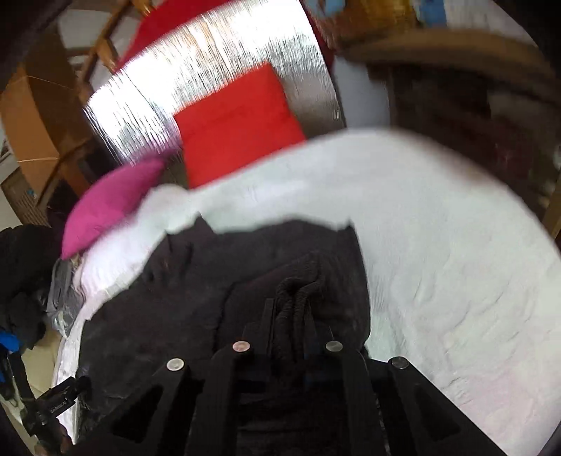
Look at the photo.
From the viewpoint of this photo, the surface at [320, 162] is four hundred twenty-seven millimetres away.
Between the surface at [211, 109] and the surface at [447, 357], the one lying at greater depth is the surface at [211, 109].
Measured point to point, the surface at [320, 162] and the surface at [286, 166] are eighty-one millimetres apart.
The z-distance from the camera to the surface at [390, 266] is two hundred twelve millimetres.
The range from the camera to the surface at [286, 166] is four hundred sixty-seven millimetres.
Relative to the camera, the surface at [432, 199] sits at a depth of two hundred forty-seven millimetres.
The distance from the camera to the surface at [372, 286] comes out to two hundred seven millimetres.
